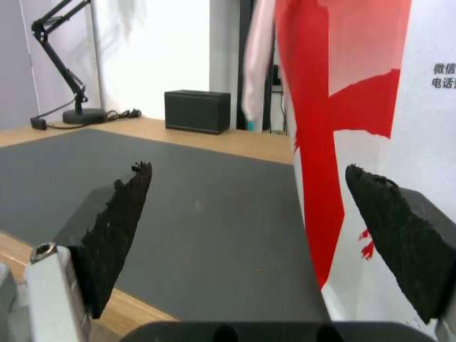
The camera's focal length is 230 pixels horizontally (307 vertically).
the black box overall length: 22.3 centimeters
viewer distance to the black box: 76.5 centimeters
